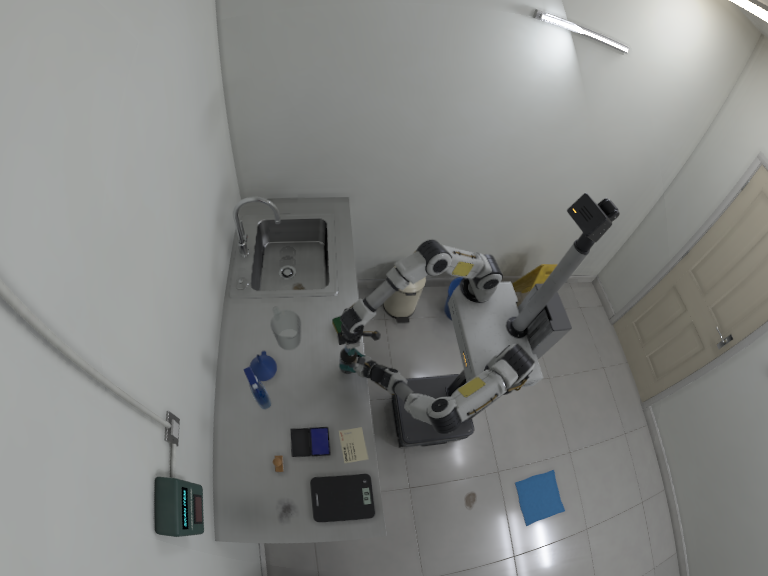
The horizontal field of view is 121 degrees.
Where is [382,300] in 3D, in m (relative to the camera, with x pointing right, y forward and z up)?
(-0.005, 1.094, -0.038)

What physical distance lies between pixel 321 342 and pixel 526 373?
84.3cm

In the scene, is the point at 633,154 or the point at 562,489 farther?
the point at 562,489

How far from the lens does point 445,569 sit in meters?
1.700

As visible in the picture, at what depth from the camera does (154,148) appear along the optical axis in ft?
2.535

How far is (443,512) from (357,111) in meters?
2.288

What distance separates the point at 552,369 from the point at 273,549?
233.5 cm

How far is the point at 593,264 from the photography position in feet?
9.680

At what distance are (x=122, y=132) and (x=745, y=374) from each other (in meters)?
3.219

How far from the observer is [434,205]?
2163mm

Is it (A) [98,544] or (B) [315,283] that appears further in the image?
(B) [315,283]

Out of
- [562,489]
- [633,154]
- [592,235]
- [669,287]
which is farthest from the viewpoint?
[669,287]

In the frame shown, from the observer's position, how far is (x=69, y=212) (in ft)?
1.464

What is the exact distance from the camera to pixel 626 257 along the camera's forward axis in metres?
2.712

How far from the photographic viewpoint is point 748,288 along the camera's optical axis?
4.970 ft

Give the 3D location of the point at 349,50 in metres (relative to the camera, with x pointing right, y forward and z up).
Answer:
(-0.146, 1.312, 1.008)

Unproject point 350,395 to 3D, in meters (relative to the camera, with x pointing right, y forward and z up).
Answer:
(-0.132, 1.382, -0.422)

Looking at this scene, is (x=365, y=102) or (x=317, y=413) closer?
(x=317, y=413)

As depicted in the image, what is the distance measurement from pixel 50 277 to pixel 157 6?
73.6 centimetres

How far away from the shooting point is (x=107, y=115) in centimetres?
52.4

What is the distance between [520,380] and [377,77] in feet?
4.470

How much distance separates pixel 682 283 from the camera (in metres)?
2.105

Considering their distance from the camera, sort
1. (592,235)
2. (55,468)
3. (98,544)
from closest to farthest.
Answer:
1. (55,468)
2. (98,544)
3. (592,235)
